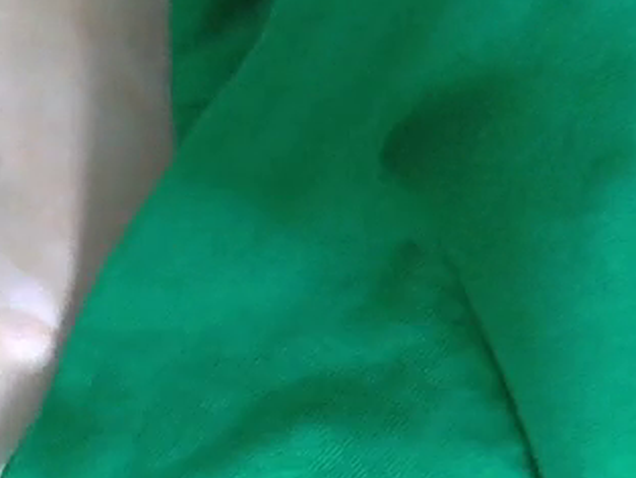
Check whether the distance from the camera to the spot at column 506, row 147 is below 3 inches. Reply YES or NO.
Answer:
NO
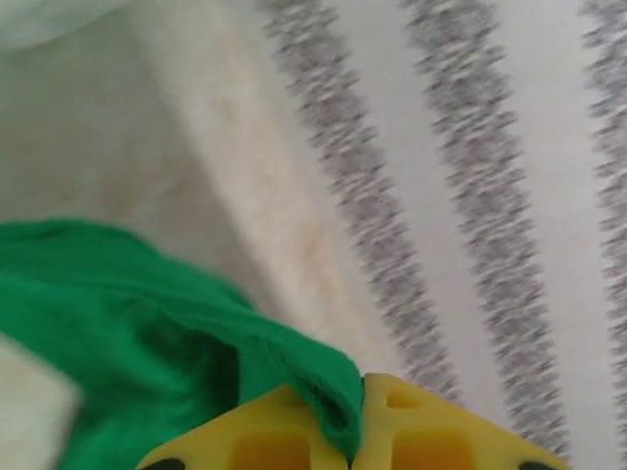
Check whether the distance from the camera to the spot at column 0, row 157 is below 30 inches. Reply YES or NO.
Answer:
YES
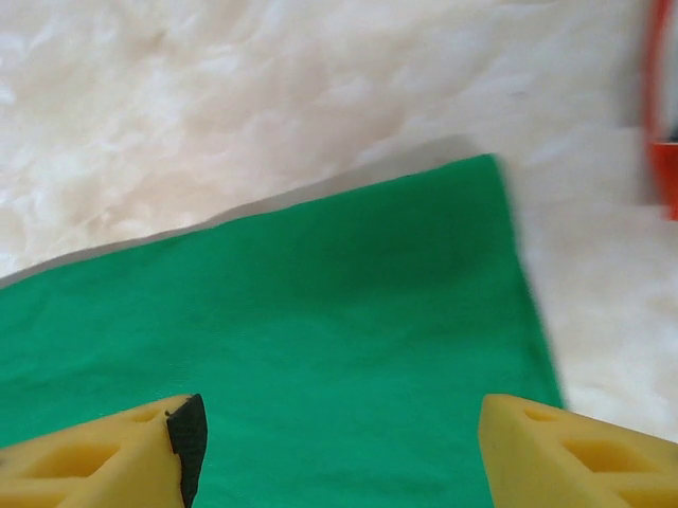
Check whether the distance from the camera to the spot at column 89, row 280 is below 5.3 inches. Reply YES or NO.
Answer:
NO
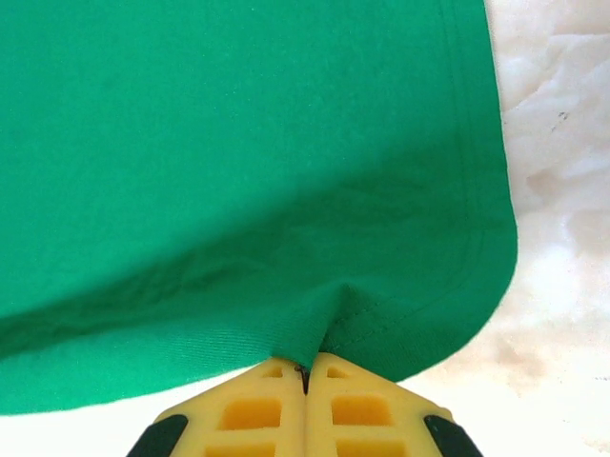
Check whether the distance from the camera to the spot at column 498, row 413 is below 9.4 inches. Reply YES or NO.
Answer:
YES
